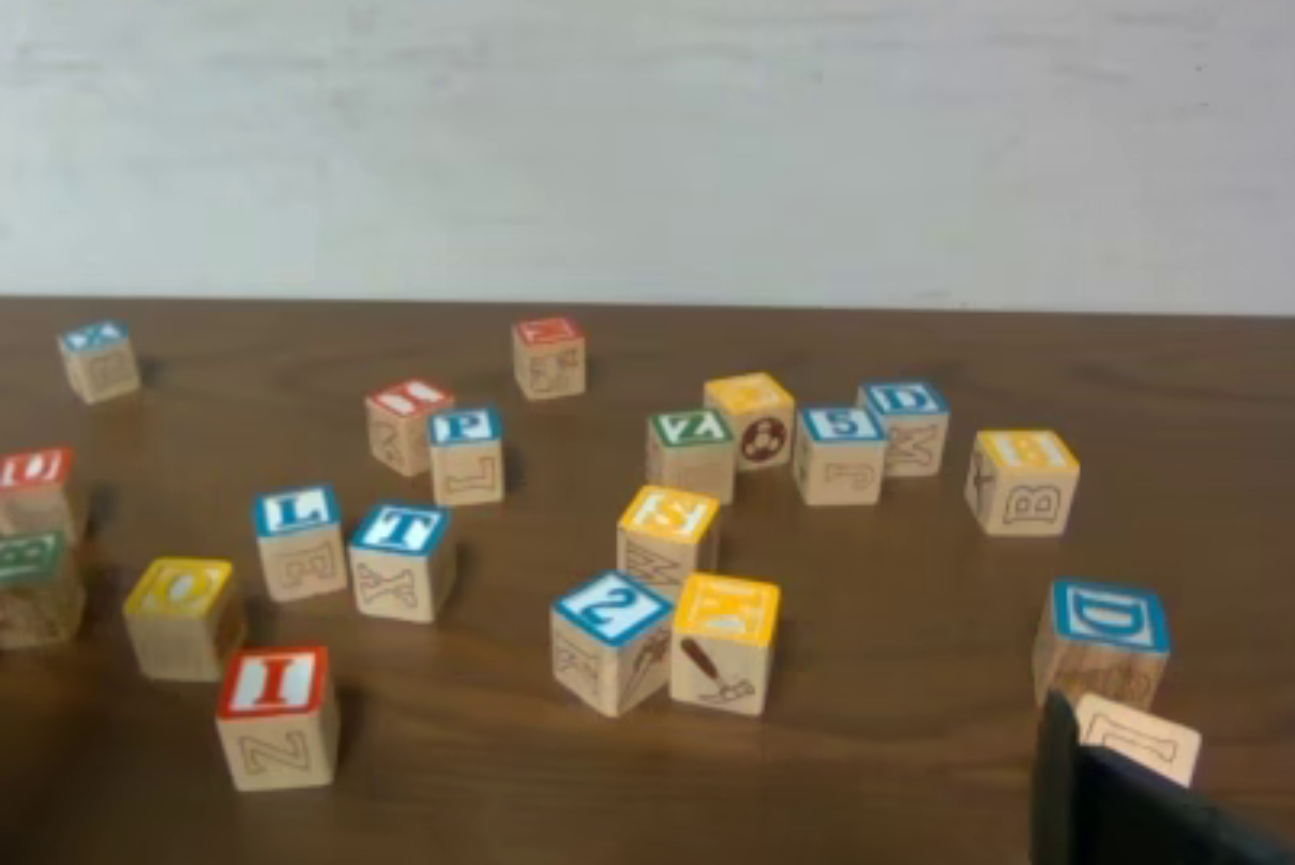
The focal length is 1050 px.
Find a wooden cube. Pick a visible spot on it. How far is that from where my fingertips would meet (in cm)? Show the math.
Where the fingertips would meet: at (502, 857), depth ≈ 9.5 cm
Wooden cube: at (274, 718), depth ≈ 30.1 cm
Ahead = object depth − fingertip depth = 30.1 − 9.5 = 20.6 cm
Right of the fingertips ≈ -6.6 cm
Down from the fingertips ≈ 3.6 cm
Total distance = √(ahead² + right² + down²) = √(20.6² + (-6.6)² + 3.6²) = 21.9 cm
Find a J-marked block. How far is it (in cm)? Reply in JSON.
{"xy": [1103, 641], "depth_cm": 31.3}
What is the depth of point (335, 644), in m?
0.37
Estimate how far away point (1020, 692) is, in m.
0.33
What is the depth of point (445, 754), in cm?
32.6
